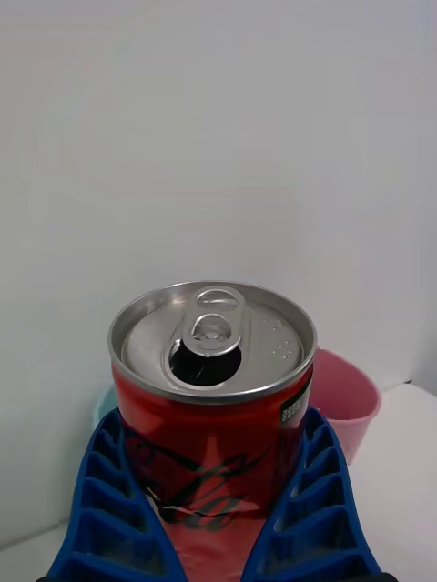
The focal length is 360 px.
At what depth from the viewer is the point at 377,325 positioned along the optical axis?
683mm

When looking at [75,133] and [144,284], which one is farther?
[144,284]

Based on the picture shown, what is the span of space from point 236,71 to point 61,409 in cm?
37.2

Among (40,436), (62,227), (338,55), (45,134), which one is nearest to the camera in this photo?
(45,134)

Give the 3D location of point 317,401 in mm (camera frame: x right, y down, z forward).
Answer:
(142, 154, 505)

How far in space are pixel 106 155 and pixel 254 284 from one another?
23.3cm

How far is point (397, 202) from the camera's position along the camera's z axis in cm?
56.3

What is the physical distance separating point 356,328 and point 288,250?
269 mm

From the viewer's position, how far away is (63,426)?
36.7cm

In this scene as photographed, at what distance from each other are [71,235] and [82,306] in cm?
6.9

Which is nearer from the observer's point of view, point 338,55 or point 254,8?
point 254,8

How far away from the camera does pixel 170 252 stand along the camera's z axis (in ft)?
1.20

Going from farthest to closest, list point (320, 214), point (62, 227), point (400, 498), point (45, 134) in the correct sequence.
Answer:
1. point (400, 498)
2. point (320, 214)
3. point (62, 227)
4. point (45, 134)

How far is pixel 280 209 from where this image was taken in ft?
1.41

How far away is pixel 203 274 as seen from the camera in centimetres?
40.0

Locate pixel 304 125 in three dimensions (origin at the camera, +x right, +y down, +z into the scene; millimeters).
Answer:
(100, -191, 406)

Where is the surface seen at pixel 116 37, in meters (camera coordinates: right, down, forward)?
(-0.077, -0.196, 0.271)

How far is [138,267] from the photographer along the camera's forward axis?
0.35m

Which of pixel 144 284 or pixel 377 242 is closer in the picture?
pixel 144 284

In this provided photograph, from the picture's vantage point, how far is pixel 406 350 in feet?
2.65

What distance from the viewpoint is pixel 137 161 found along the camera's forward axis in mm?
312

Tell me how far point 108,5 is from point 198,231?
19.5 cm

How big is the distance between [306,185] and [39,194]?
303 mm
